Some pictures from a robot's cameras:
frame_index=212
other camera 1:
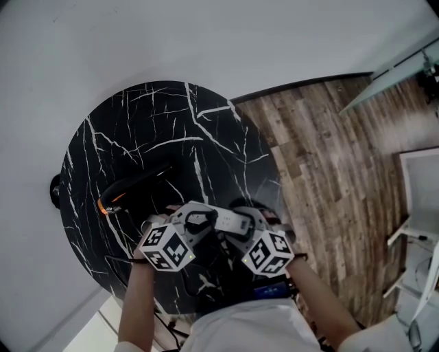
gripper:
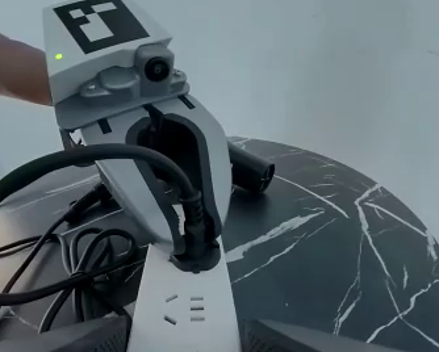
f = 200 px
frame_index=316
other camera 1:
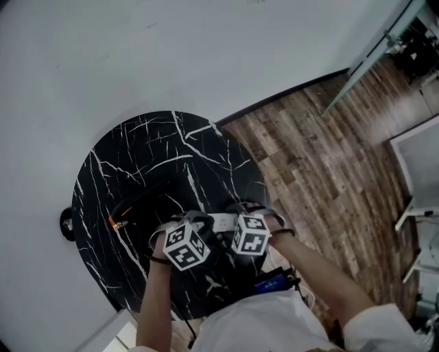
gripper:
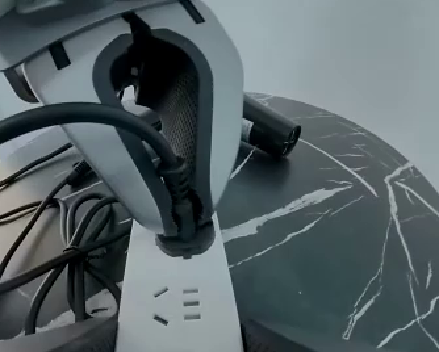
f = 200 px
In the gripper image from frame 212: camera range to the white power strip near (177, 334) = 70 millimetres
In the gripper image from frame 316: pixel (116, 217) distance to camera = 152 millimetres
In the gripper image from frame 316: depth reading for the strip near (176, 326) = 69 millimetres
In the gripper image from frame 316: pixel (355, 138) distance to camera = 334 millimetres
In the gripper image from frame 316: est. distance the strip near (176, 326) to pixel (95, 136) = 88 millimetres
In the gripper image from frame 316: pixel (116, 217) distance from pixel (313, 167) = 222 millimetres
